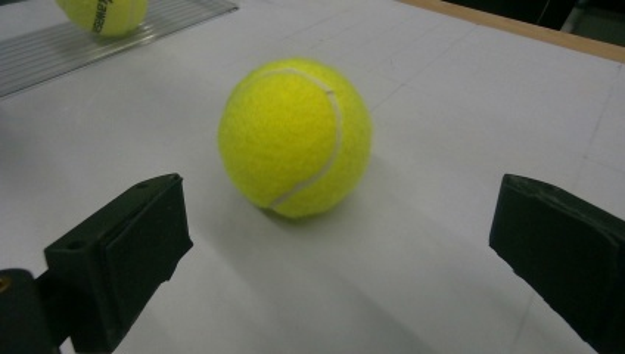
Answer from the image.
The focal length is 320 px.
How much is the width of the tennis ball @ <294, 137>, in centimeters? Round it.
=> ~6 centimeters.
